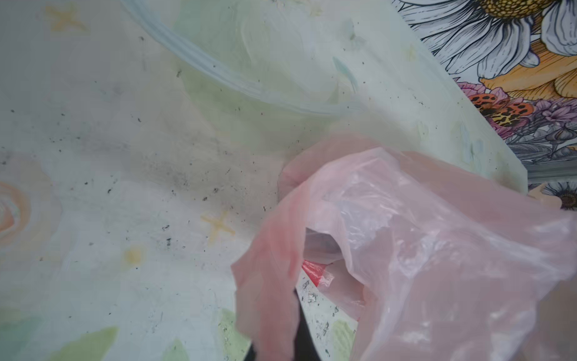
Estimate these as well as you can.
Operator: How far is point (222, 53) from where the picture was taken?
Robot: 206 mm
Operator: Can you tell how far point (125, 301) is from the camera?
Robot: 153 mm
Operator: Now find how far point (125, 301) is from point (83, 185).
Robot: 84 mm
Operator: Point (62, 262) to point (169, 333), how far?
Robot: 87 mm
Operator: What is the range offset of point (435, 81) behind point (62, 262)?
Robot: 283 mm
